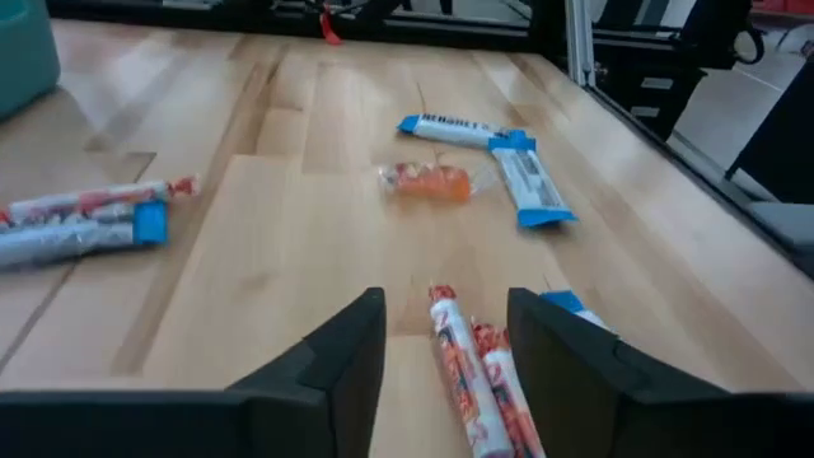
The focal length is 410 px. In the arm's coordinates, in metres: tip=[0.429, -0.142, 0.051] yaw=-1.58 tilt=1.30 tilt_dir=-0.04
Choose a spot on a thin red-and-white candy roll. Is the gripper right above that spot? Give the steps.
Thin red-and-white candy roll: pixel (459, 336)
Where the gripper would land: (420, 413)
Gap right in the picture: about 0.014 m
Gap up in the picture: about 0.026 m
Picture right, in the arm's axes = (cos(yaw), sin(yaw)) = (cos(-1.58), sin(-1.58)) = (-0.009, -1.000)
Picture up, in the arm's axes = (-sin(yaw), cos(yaw)) = (1.000, -0.009)
Move = gap right * picture right + gap up * picture up = 0.014 * (-0.009, -1.000) + 0.026 * (1.000, -0.009) = (0.026, -0.014) m
New position = tip + move = (0.429, -0.142) + (0.026, -0.014) = (0.455, -0.156) m
Length of the move = sqrt(0.026^2 + (-0.014)^2) = 0.030 m
Lined up (within 0.02 m)? 0.030 >= 0.02, so no
